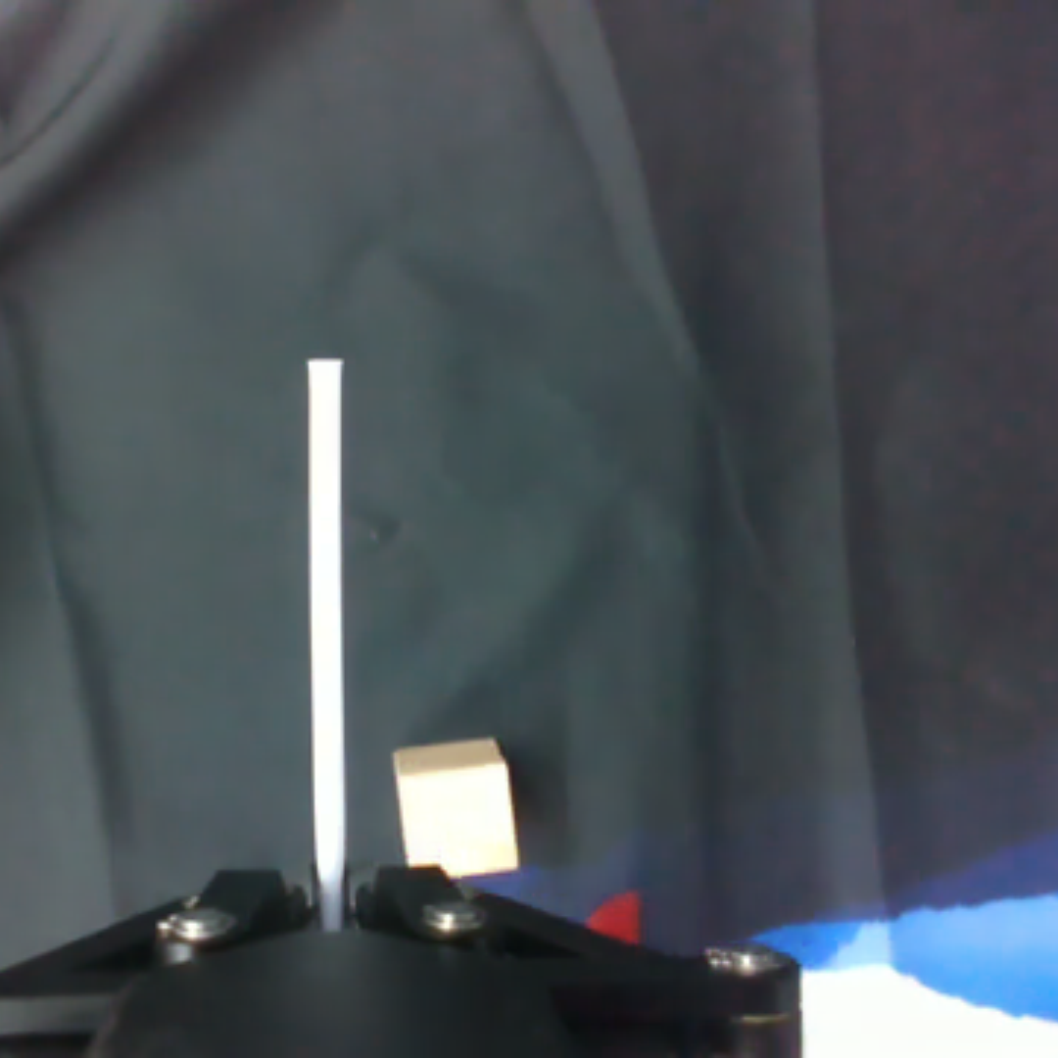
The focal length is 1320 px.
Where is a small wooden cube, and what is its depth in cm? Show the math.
Pixel: (451, 777)
Edge pixels: (400, 817), (508, 803)
Apparent span = √((508 - 400)² + (817 - 803)²) = 109 px
Real span ≈ 3.0 cm
Distance from the camera = focal length × real span / apparent span = 1320 × 3.0 / 109 = 36.3 cm
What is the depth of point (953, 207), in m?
0.378
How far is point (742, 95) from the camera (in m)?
0.376
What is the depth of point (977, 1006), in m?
0.396
